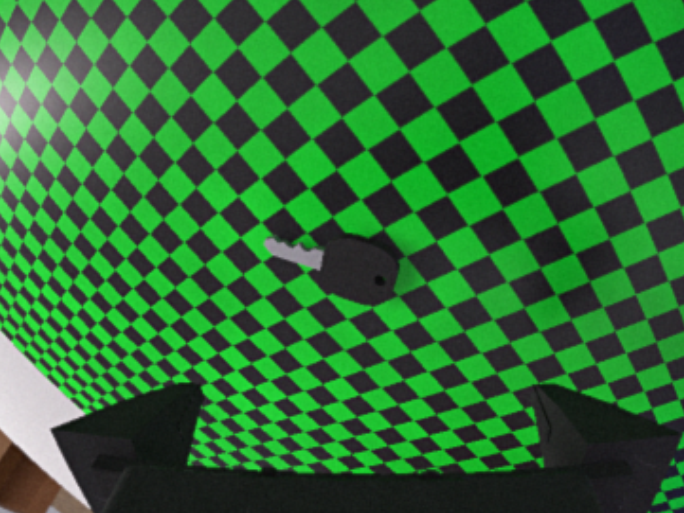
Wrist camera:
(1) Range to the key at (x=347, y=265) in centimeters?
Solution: 15.3
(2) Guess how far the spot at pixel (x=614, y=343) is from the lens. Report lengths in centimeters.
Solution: 14.2
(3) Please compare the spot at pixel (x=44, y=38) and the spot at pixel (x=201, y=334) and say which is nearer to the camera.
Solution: spot at pixel (x=44, y=38)
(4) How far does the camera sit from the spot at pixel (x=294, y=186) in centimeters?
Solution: 14.7
